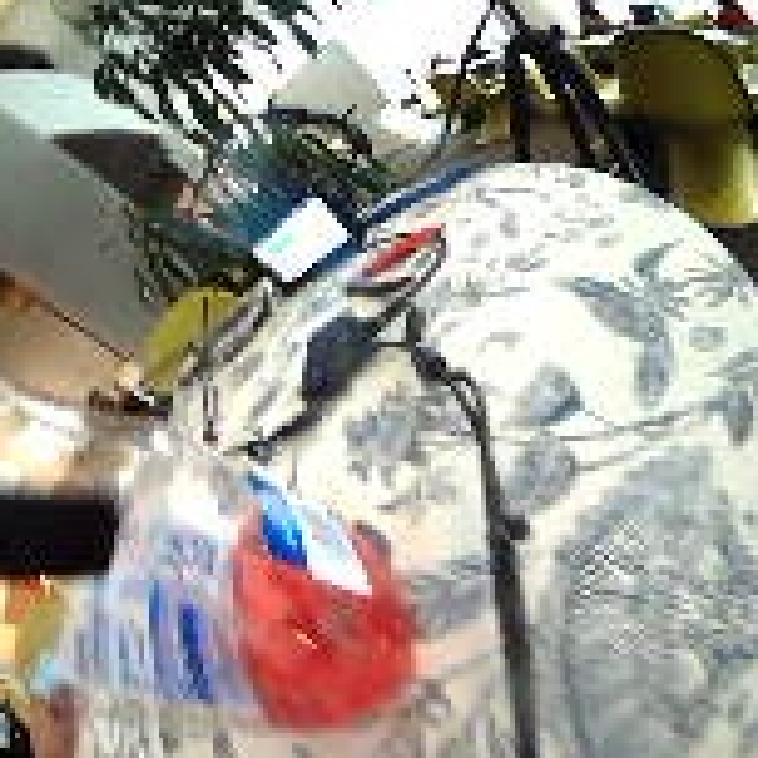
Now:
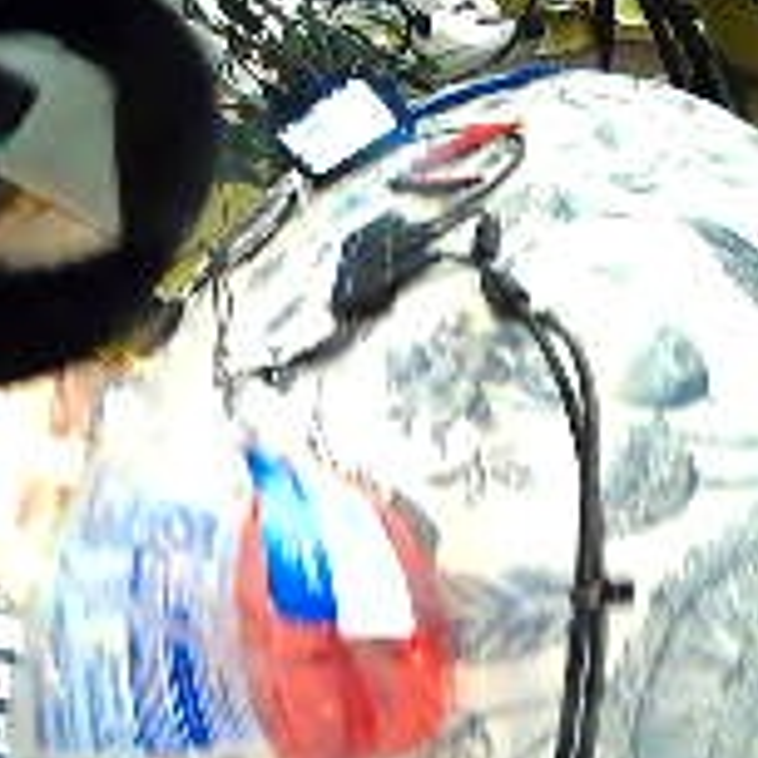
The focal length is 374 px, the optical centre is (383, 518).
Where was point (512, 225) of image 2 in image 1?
[435, 313]
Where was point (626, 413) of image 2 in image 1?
[518, 434]
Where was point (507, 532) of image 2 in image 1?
[444, 536]
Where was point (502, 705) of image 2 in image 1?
[453, 668]
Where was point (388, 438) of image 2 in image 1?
[350, 485]
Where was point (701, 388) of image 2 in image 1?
[574, 404]
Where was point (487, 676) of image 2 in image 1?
[439, 647]
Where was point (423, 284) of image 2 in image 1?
[371, 367]
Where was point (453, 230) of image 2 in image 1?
[392, 322]
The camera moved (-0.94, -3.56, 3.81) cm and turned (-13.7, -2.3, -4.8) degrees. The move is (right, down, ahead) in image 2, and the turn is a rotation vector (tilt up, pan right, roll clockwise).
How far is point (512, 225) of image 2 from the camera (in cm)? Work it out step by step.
In image 1: (435, 313)
Lens distortion: too large to triangulate
Depth ≈ 16.1 cm
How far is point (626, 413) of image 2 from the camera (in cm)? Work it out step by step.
In image 1: (518, 434)
Lens distortion: too large to triangulate
Depth ≈ 11.2 cm
